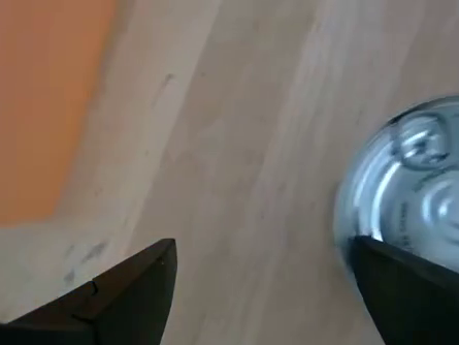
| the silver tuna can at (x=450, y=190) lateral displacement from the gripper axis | right 61mm |
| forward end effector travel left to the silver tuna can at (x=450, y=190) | 6mm |
